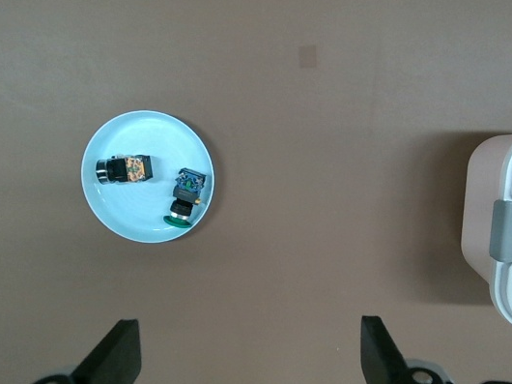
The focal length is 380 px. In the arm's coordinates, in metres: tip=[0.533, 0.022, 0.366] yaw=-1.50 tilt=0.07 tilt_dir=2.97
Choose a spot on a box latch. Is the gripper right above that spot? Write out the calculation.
Box latch: at (511, 231)
Going straight down, the gripper lands at: (274, 185)
Error right in the image ≈ 0.246 m
Error up in the image ≈ -0.026 m
Image right, in the arm's axes = (cos(yaw), sin(yaw)) = (cos(-1.50), sin(-1.50)) = (0.071, -0.997)
Image up, in the arm's axes = (-sin(yaw), cos(yaw)) = (0.997, 0.071)
Move = error right × image right + error up × image up = 0.246 × (0.071, -0.997) + (-0.026) × (0.997, 0.071) = (-0.008, -0.247) m
Goal = tip + move = (0.533, 0.022) + (-0.008, -0.247) = (0.525, -0.225) m
Distance to move = √((-0.008)² + (-0.247)²) = 0.247 m
Lined up (within 0.02 m)? 0.247 ≥ 0.02, so no
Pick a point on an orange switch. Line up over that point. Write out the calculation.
Orange switch: at (124, 169)
Going straight down, the gripper lands at: (274, 185)
Error right in the image ≈ -0.203 m
Error up in the image ≈ 0.027 m
Image right, in the arm's axes = (cos(yaw), sin(yaw)) = (cos(-1.50), sin(-1.50)) = (0.071, -0.997)
Image up, in the arm's axes = (-sin(yaw), cos(yaw)) = (0.997, 0.071)
Move = error right × image right + error up × image up = -0.203 × (0.071, -0.997) + 0.027 × (0.997, 0.071) = (0.013, 0.204) m
Goal = tip + move = (0.533, 0.022) + (0.013, 0.204) = (0.546, 0.226) m
Distance to move = √(0.013² + 0.204²) = 0.204 m
Lined up already (within 0.02 m)? 0.204 ≥ 0.02, so no
